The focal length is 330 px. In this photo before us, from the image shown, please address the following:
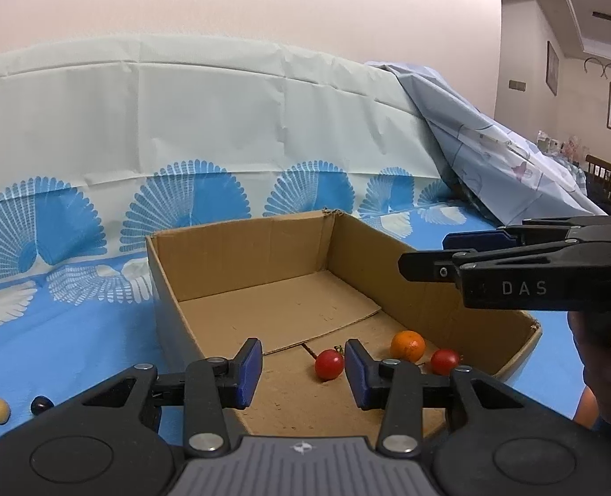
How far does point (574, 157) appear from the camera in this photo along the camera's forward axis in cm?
237.8

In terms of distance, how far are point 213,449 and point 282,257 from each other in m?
0.428

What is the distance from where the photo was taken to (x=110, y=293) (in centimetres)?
44.3

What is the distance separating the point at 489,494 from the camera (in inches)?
1.50

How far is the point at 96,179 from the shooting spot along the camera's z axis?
0.477 m

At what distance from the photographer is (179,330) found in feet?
0.777

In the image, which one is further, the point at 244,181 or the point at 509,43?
the point at 509,43

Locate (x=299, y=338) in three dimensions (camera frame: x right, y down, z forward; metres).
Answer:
(-0.007, 0.108, 0.382)

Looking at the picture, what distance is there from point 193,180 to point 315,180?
300 mm

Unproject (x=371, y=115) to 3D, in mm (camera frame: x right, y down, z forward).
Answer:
(185, -373, 863)

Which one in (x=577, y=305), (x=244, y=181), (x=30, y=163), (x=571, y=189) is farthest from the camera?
(x=571, y=189)

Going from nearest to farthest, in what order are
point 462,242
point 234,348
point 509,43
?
point 462,242, point 234,348, point 509,43

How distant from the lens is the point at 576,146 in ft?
7.804

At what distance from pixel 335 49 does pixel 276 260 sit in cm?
77.5

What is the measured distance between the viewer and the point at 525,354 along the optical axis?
22.7cm

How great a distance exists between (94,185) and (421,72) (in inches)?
43.47

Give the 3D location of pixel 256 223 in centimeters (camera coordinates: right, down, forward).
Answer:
(-6.5, -3.3, 43.4)

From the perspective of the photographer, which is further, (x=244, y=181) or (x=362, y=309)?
(x=244, y=181)

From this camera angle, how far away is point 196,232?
0.390 m

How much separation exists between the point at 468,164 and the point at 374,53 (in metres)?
0.507

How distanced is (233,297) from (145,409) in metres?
0.382

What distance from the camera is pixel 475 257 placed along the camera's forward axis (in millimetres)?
157

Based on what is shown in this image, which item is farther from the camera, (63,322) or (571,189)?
(571,189)
